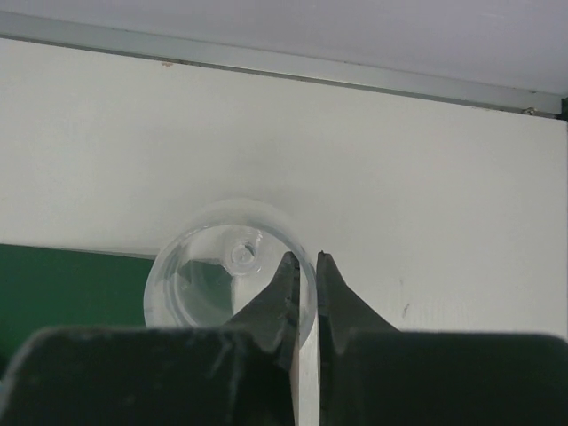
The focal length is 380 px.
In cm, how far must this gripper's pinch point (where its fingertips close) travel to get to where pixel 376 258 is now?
21.4

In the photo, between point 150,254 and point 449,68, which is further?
point 449,68

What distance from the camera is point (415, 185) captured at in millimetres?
360

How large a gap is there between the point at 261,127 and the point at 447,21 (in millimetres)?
182

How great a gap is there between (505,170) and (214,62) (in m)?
0.30

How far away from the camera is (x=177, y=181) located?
1.140 ft

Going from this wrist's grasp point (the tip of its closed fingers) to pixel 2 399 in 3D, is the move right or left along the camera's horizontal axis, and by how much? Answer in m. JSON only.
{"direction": "left", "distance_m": 0.034}

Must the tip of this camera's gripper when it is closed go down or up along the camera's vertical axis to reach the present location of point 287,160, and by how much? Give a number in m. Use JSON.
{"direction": "up", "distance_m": 0.068}

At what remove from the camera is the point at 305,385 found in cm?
10.0

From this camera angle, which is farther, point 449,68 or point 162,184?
point 449,68

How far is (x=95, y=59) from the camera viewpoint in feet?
1.19

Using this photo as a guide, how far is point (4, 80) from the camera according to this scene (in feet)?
1.16

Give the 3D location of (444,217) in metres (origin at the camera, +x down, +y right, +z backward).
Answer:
(0.005, 0.155, -0.358)

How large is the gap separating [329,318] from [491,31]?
0.33 meters

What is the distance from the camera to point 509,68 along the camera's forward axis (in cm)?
36.1

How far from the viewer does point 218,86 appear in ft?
1.19

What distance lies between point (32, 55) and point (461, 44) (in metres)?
0.38

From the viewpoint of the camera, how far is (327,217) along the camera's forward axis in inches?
13.80

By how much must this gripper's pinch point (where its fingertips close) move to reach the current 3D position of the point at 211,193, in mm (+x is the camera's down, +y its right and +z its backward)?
(-37, -74, -199)

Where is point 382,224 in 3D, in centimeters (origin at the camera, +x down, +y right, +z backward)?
(1.0, 9.2, -35.3)

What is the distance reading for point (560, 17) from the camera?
0.933 ft

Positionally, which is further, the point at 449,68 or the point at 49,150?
the point at 449,68

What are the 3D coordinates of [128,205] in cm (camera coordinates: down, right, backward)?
(-0.6, -13.4, -34.2)

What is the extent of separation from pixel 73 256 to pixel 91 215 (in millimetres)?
37

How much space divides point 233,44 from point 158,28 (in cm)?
6.8
